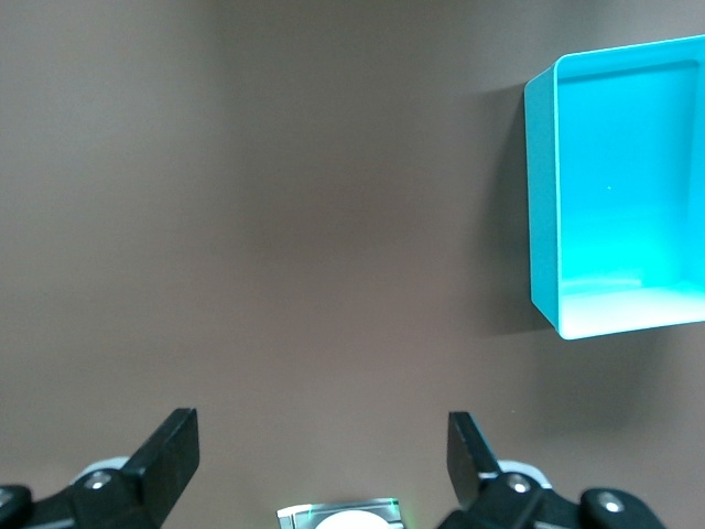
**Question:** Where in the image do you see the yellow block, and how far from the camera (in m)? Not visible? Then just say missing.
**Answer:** missing

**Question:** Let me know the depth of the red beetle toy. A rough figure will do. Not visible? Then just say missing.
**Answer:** missing

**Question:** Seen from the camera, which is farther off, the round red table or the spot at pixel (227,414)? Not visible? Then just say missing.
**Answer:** missing

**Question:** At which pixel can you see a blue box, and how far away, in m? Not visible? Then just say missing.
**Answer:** (540,220), 0.53m

